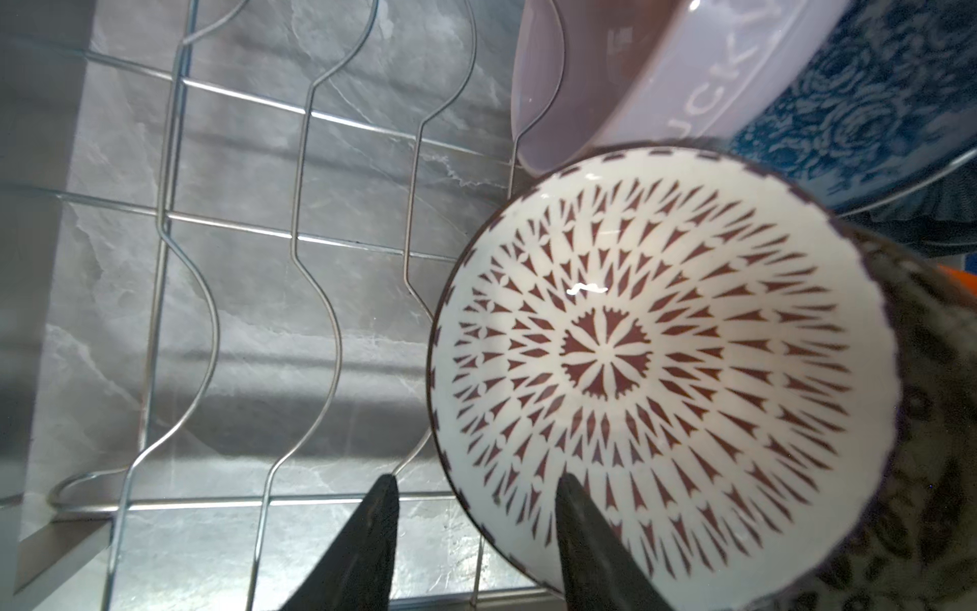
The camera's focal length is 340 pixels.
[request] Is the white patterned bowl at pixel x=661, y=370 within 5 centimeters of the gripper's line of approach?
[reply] no
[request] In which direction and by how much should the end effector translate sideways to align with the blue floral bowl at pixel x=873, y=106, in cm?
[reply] right by 15.8
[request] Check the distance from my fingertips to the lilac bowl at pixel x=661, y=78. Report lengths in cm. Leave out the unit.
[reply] 10.5
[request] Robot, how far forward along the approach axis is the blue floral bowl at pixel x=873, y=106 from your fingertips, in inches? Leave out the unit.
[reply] 3.7
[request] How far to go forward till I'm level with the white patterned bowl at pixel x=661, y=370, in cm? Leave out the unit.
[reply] 4.0
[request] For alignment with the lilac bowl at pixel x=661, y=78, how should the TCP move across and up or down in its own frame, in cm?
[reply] right by 3.9; up by 9.4
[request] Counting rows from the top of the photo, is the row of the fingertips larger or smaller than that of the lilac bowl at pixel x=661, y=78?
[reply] larger
